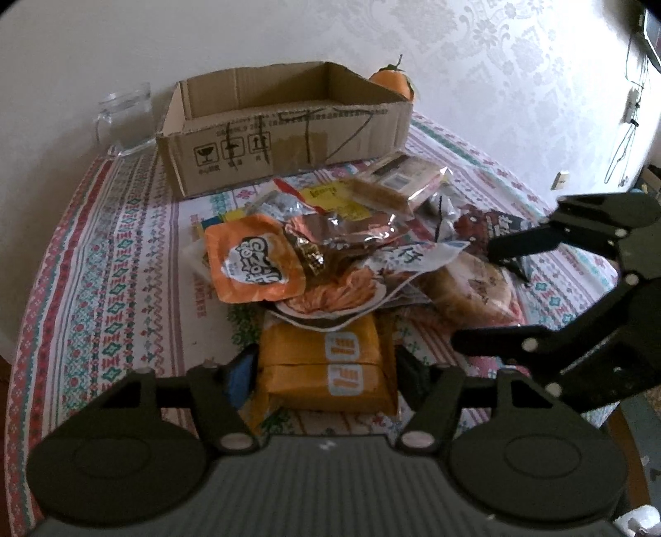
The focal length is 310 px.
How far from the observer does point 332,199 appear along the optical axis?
252mm

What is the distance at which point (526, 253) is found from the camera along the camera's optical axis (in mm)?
181

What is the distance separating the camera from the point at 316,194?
257 mm

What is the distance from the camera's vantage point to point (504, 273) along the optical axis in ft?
0.638

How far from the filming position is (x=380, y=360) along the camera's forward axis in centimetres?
13.9

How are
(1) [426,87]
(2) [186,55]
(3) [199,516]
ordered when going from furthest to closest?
(1) [426,87] > (2) [186,55] > (3) [199,516]

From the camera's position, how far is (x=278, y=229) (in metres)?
0.190

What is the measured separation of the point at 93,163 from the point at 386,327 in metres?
0.481

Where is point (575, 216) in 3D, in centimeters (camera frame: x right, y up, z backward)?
(16.3, 4.0, -14.9)

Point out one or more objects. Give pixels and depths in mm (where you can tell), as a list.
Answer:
- patterned tablecloth (103, 256): 219 mm
- orange pouch (252, 260): 179 mm
- orange twin-pack (326, 368): 133 mm
- glass mug (124, 118)
- open cardboard box (285, 136): 260 mm

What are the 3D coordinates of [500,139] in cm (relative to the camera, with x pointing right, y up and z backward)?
(47.9, 38.1, -68.9)

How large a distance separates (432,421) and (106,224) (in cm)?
31.4

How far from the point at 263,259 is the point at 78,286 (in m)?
0.169

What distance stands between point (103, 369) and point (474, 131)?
83.1 cm

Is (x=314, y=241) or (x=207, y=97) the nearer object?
(x=314, y=241)

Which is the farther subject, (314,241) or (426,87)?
(426,87)

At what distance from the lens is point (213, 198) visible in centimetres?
27.2

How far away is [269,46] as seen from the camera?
1.257ft
